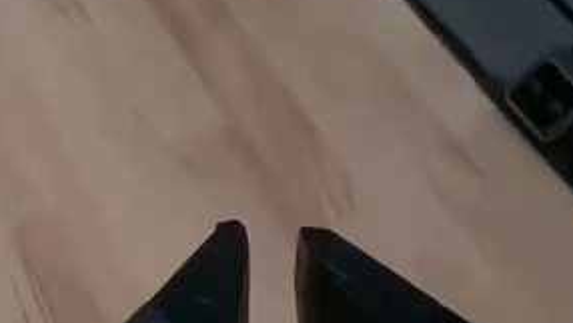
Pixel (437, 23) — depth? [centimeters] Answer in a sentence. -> The distance between the lens and pixel (437, 23) is 50.1 cm.
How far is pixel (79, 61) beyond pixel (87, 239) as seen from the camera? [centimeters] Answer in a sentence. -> The difference in camera distance, pixel (79, 61) minus pixel (87, 239), is 5.8 cm.
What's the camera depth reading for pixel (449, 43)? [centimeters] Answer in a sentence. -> The scene depth at pixel (449, 43) is 49.1 cm.
